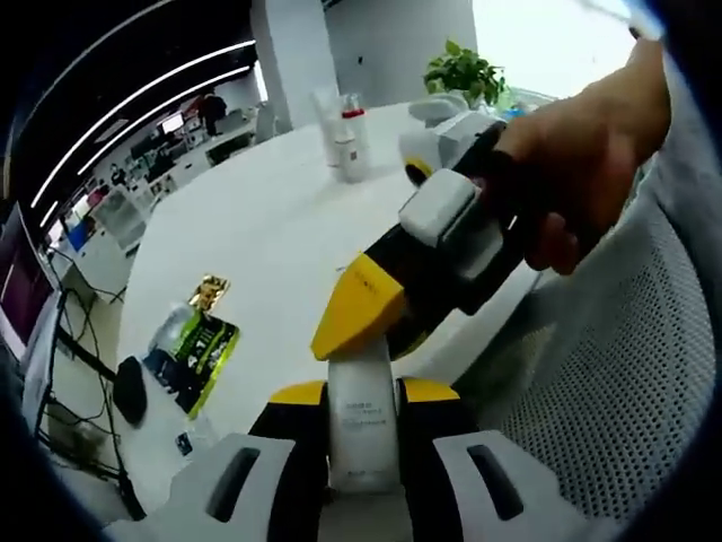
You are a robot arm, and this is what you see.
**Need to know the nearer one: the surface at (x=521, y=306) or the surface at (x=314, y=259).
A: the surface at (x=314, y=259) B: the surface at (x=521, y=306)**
B

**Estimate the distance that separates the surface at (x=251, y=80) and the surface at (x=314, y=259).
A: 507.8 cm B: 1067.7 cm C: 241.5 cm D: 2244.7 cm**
A

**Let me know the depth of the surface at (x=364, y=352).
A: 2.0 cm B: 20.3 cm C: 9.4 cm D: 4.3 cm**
C

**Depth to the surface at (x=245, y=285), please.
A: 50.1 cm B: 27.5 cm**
B

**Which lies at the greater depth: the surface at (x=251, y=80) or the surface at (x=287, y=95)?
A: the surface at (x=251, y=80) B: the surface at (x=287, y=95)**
A

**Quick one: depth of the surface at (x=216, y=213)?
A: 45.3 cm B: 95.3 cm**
A

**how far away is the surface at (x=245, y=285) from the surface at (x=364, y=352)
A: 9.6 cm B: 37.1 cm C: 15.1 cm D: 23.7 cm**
D

